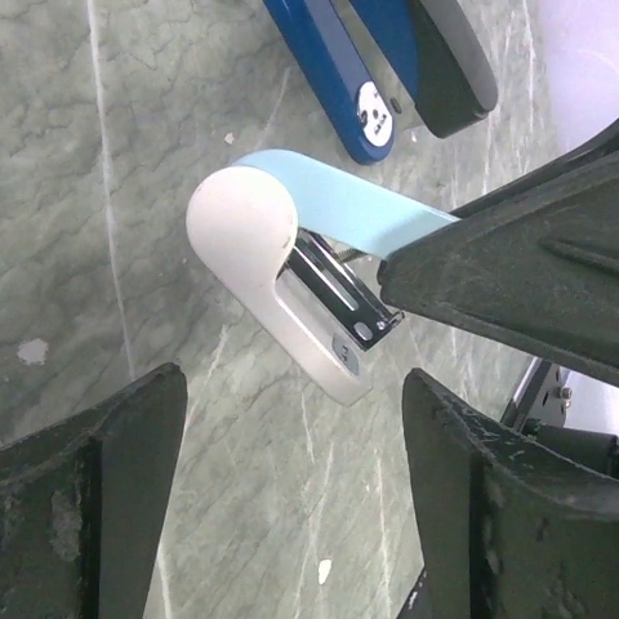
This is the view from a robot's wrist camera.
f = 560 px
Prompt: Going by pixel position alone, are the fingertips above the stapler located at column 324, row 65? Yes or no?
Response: No.

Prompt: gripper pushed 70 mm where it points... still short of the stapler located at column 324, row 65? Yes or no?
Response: Yes.

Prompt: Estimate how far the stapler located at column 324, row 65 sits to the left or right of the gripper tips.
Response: 9 mm to the right.

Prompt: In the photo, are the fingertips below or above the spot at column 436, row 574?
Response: Above.

